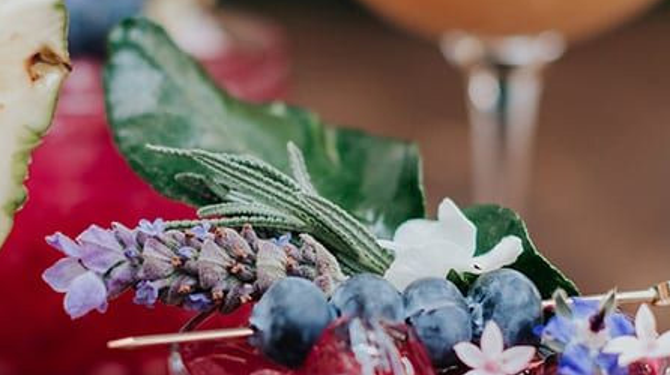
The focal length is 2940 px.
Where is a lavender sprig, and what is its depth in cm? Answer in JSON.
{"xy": [182, 264], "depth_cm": 45.8}
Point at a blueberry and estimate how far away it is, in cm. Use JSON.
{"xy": [437, 317], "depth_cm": 45.2}
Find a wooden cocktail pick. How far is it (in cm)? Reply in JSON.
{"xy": [624, 296], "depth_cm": 46.9}
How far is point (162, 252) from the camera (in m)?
0.457
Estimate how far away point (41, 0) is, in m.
0.460
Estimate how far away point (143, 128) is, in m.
0.507
